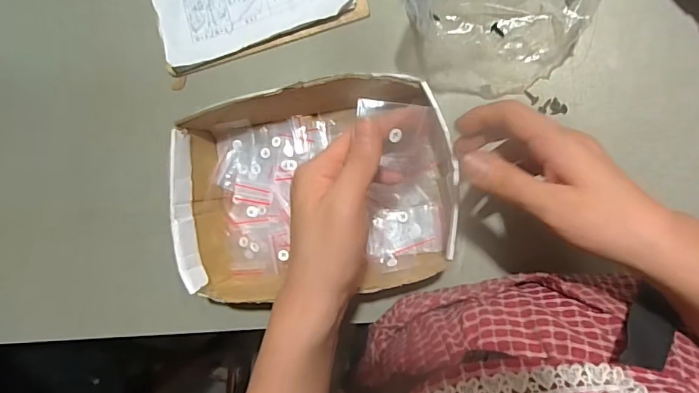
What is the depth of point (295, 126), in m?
0.396
